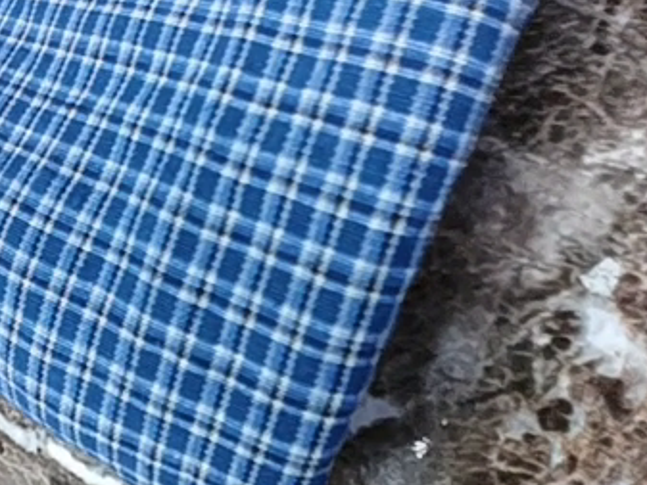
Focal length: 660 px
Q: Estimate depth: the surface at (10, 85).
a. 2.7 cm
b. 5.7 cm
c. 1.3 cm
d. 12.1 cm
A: d.
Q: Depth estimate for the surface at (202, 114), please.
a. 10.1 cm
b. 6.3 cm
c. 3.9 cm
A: a.
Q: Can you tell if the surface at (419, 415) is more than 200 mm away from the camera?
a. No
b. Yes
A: a.
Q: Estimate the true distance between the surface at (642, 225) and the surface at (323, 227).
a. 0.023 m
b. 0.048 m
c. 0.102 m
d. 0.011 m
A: b.
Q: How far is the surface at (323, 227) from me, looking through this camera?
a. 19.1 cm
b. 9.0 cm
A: b.
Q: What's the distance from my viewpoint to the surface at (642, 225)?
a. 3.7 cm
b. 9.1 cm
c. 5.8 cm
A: b.
